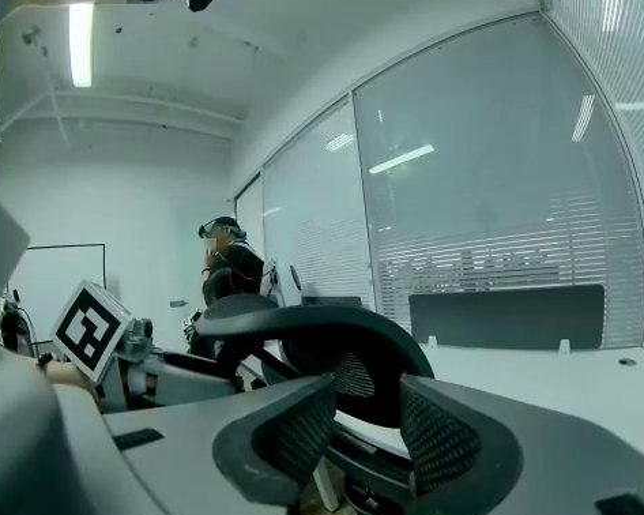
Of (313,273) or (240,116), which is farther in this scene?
(240,116)

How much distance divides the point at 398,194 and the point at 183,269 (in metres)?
2.726

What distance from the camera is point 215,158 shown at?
2.996 meters

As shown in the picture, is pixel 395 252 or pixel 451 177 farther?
pixel 395 252

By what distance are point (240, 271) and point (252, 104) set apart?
2.665 meters

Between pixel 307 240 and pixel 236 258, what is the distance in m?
0.538

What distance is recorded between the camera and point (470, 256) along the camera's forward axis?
70.9 cm

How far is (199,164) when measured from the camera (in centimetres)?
284.4

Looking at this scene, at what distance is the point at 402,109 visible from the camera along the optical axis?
3.128 feet

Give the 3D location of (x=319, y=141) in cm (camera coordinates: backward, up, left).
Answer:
(-147.4, 87.7, 4.6)

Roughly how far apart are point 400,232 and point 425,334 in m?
0.517

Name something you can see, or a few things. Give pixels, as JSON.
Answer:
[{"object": "backrest", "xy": [323, 333]}]

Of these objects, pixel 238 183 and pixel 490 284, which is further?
pixel 238 183

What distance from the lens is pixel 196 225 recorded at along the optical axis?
2.726 meters

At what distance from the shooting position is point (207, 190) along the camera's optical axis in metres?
2.876

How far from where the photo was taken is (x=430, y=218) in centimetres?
84.9

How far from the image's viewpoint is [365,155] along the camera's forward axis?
45.03 inches

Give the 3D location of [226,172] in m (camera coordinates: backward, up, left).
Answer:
(-3.075, 1.309, 1.499)
